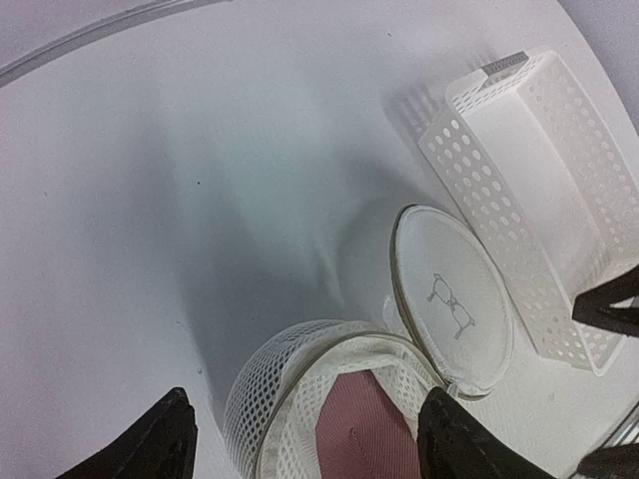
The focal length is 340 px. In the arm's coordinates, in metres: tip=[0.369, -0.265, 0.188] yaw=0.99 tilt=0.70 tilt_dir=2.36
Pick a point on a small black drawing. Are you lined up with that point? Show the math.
Small black drawing: at (437, 284)
Where the gripper would land, going straight down: (289, 379)
Gap right in the image ~ 0.117 m
Gap up in the image ~ 0.049 m
Image right, in the arm's axes = (cos(yaw), sin(yaw)) = (cos(0.99), sin(0.99)) = (0.549, 0.836)
Image up, in the arm's axes = (-sin(yaw), cos(yaw)) = (-0.836, 0.549)
Move = gap right * image right + gap up * image up = 0.117 * (0.549, 0.836) + 0.049 * (-0.836, 0.549) = (0.023, 0.125) m
Target = tip + move = (0.369, -0.265) + (0.023, 0.125) = (0.392, -0.140) m
Distance to move = sqrt(0.023**2 + 0.125**2) = 0.127 m
Lined up (within 0.02 m)? 0.127 >= 0.02, so no
